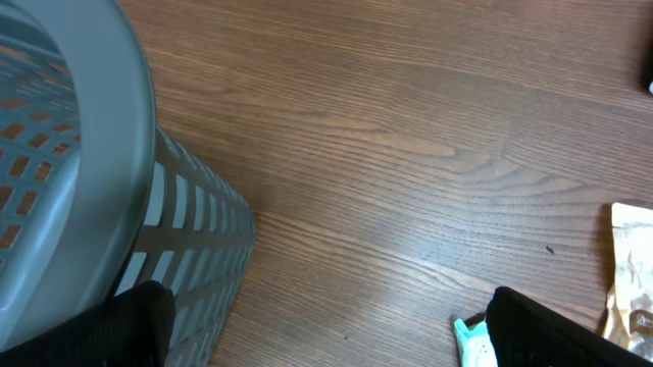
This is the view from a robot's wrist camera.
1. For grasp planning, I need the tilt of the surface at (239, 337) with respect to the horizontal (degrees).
0
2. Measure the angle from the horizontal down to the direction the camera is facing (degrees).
78
